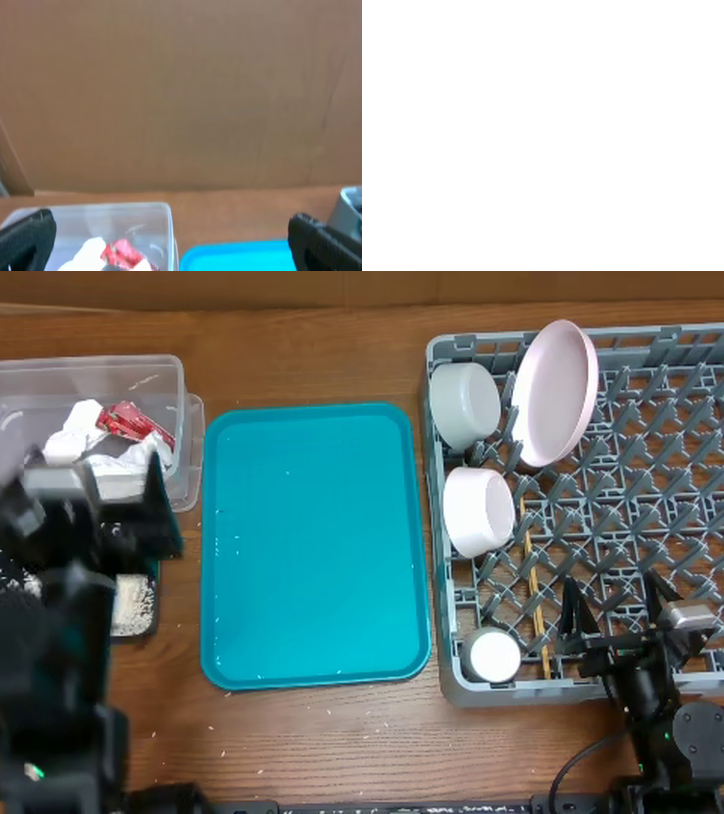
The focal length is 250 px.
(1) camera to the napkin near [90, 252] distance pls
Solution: 0.473 m
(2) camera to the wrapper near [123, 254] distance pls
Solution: 0.456 m
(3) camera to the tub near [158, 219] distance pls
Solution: 0.493 m
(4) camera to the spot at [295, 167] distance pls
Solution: 0.644 m
